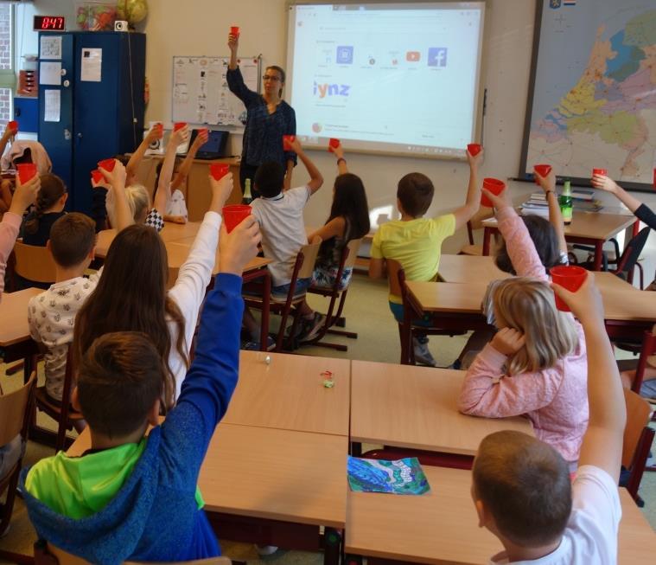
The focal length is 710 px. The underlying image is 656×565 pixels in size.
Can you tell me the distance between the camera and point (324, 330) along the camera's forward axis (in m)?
4.55

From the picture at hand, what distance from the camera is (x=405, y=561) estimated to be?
1.49m

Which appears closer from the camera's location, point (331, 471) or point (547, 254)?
point (331, 471)

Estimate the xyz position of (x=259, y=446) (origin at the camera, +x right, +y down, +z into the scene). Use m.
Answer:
(-0.18, 0.42, 1.83)

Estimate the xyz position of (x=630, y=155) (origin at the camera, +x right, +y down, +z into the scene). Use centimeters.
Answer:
(244, -103, 572)

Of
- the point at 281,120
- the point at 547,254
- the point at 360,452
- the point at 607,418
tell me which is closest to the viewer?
the point at 607,418

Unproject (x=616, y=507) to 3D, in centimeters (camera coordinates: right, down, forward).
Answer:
(54, 42, 133)

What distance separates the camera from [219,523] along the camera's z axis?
163 cm

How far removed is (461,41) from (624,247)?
2192mm

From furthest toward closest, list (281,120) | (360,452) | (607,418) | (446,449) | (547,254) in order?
(281,120)
(547,254)
(360,452)
(446,449)
(607,418)

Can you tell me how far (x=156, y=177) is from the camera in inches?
270

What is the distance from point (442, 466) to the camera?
1.89m

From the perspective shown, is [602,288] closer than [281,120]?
Yes

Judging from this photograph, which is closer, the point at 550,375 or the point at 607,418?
the point at 607,418

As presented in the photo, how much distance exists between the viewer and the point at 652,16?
549 centimetres

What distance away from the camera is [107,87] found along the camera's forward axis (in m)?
7.01

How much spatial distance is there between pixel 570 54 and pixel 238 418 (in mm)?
4937

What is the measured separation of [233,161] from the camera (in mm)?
6711

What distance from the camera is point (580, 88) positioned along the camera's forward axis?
19.0ft

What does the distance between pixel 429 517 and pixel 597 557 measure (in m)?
0.46

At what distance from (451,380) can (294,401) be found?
1.89ft

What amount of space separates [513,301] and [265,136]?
4145 mm

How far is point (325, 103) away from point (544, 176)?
135 inches
